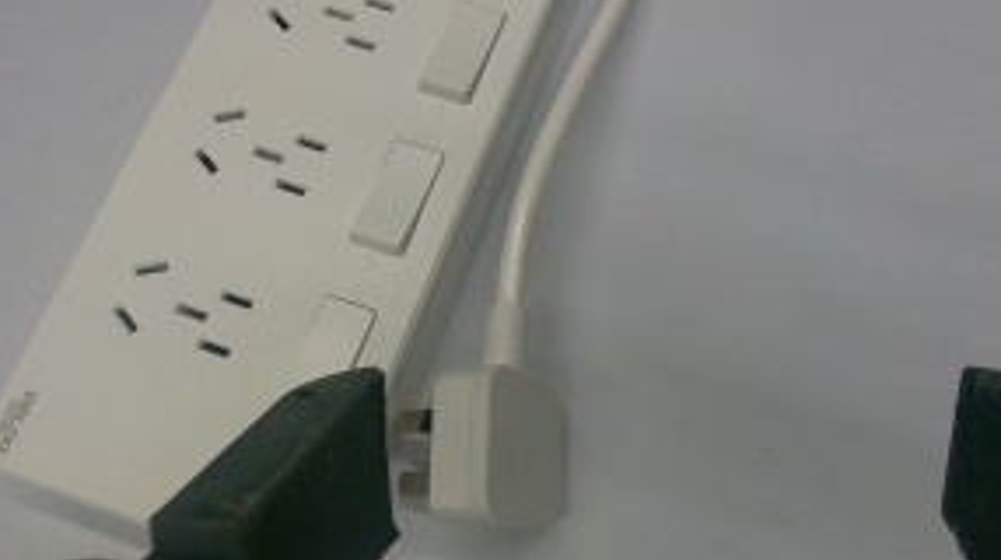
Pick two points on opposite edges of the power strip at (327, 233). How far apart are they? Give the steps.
Real size ≈ 8.9 cm
Edges: (144, 135), (452, 300)
Size in pixels = √((452 - 144)² + (300 - 135)²) = 349 px
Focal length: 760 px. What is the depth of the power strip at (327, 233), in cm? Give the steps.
Distance from the camera = focal length × real size / size in pixels = 760 × 8.9 / 349 = 19.4 cm
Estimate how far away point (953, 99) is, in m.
0.223
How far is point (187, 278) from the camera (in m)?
0.184
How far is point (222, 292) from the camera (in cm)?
18.3
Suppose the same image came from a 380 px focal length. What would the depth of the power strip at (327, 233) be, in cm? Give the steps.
Distance from the camera = focal length × real size / size in pixels = 380 × 8.9 / 349 = 9.7 cm
